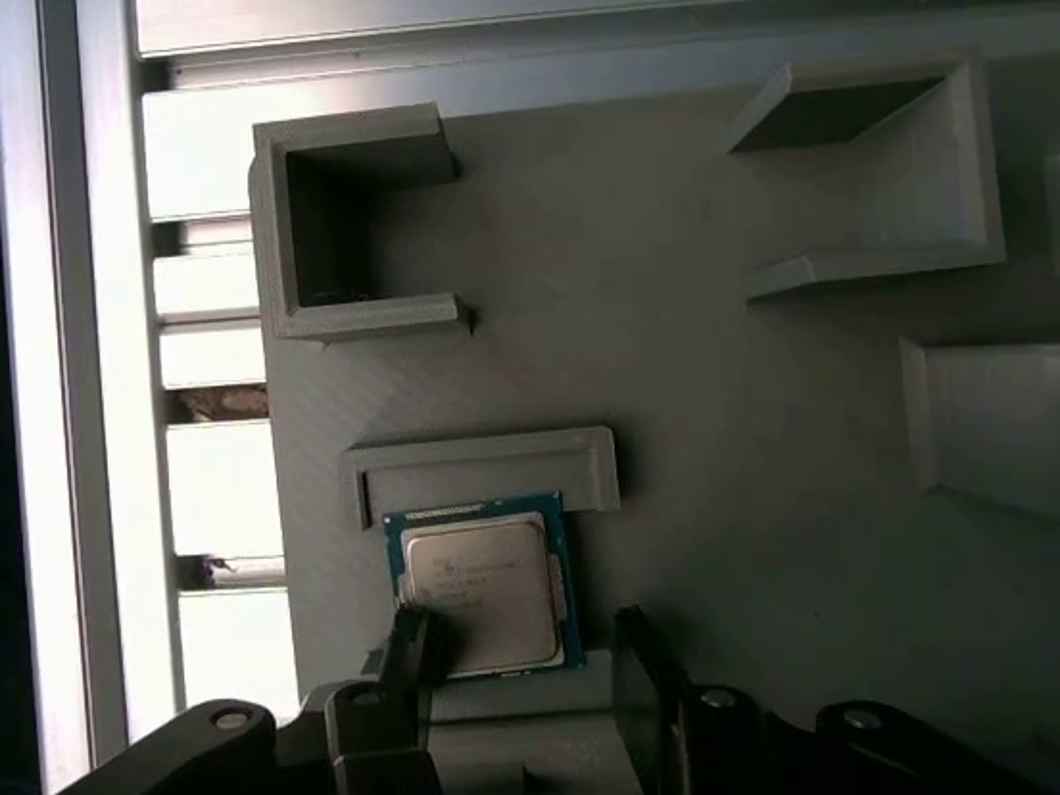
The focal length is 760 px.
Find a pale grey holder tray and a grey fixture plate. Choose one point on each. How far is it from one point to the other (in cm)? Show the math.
Pale grey holder tray: at (895, 129), depth ≈ 14.7 cm
Grey fixture plate: at (419, 475), depth ≈ 16.1 cm
Offset in the image plane ≈ 11.7 cm
Depth offset = 16.1 - 14.7 = 1.4 cm
Distance = √(offset in the image plane² + depth offset²) = √(11.7² + 1.4²) = 11.8 cm
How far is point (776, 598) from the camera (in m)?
0.166
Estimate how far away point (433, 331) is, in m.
0.169
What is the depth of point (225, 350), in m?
0.181
